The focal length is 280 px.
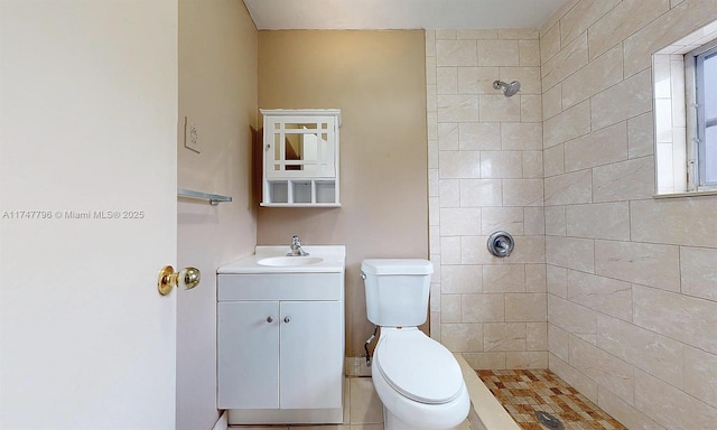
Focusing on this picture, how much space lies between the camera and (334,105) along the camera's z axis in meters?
1.87

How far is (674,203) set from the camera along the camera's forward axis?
113 cm

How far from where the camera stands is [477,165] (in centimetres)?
188

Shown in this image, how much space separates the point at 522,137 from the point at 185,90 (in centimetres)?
192

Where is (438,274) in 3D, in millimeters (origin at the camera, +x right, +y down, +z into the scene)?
(527, 395, 1864)

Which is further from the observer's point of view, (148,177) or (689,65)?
(689,65)

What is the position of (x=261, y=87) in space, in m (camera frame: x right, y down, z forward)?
(-0.64, -0.84, 1.87)

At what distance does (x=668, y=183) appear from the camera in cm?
119

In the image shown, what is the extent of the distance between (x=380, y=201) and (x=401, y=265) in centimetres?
49

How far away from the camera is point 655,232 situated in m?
1.20

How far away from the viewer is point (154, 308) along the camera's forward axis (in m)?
0.57

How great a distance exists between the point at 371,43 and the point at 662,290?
78.7 inches

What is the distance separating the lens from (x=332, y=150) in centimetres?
168

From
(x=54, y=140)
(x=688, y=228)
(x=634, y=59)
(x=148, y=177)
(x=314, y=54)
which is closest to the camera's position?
(x=54, y=140)

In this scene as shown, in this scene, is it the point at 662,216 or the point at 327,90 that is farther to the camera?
the point at 327,90

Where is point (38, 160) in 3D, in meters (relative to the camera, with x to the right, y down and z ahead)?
(-0.40, -0.07, 0.35)

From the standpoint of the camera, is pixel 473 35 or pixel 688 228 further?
pixel 473 35

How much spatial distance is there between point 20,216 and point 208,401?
4.07 feet

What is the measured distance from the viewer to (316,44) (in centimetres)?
187

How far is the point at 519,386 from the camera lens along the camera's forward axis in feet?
5.48

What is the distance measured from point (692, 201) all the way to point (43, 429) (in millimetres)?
1841

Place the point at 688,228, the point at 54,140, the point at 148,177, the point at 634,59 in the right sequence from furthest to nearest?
the point at 634,59 → the point at 688,228 → the point at 148,177 → the point at 54,140

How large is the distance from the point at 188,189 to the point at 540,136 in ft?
6.75
